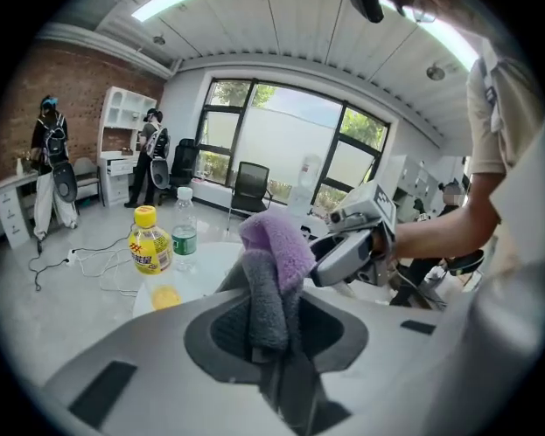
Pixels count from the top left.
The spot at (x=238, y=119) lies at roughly 2.1 m from the camera.
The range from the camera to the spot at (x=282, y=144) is 2.2 m.
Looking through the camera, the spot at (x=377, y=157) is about 2.0 m away.
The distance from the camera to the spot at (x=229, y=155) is 2.4 m.
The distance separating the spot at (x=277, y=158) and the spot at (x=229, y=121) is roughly 1.3 m.
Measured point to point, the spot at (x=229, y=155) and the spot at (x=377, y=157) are 2.8 m apart.
